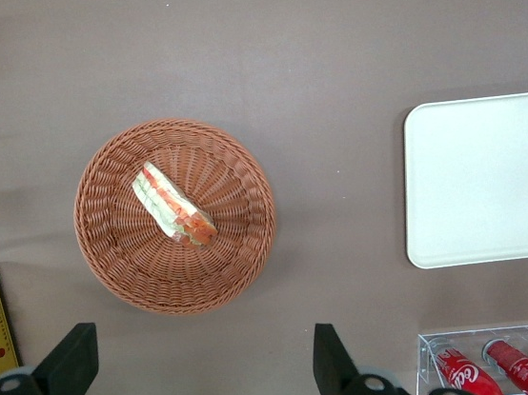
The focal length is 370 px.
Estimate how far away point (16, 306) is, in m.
0.62
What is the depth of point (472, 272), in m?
0.62
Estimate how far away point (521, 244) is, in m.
0.61
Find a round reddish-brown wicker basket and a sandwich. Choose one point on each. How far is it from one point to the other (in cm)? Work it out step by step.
Round reddish-brown wicker basket: at (105, 254), depth: about 56.8 cm
Sandwich: at (173, 205), depth: about 48.5 cm
Gap across the image: about 14.1 cm
Depth gap = 56.8 - 48.5 = 8.3 cm
Total distance = sqrt(gap across the image^2 + depth gap^2) = sqrt(14.1^2 + 8.3^2) = 16.4 cm
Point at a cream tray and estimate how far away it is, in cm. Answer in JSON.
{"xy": [472, 179], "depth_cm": 58.5}
